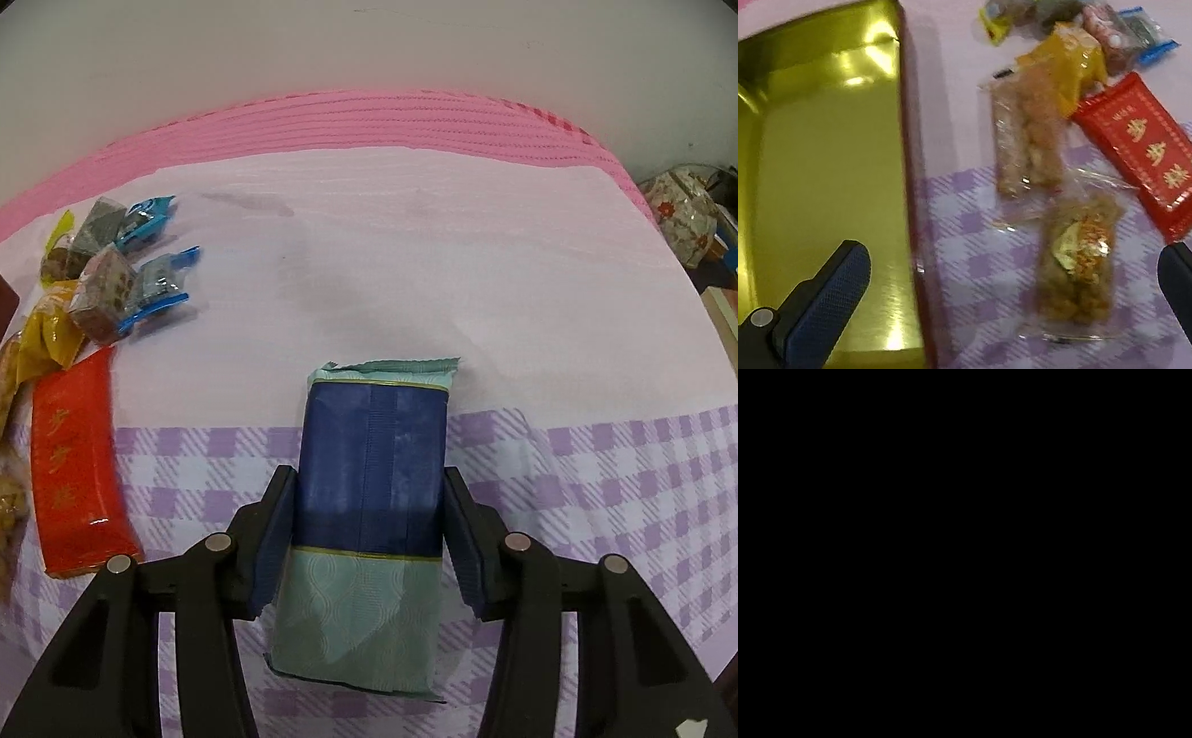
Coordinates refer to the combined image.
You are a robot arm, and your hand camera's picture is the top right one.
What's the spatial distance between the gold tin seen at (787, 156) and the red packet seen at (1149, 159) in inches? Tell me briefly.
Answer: I'd say 9.7 inches.
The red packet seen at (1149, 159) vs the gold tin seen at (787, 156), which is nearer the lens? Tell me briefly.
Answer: That would be the red packet.
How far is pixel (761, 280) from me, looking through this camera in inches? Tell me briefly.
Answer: Around 8.1 inches.
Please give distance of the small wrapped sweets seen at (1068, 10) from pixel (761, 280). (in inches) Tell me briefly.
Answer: Looks like 11.3 inches.
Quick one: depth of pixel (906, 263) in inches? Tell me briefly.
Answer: Roughly 7.9 inches.
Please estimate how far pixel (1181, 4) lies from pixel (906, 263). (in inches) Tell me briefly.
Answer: 12.3 inches
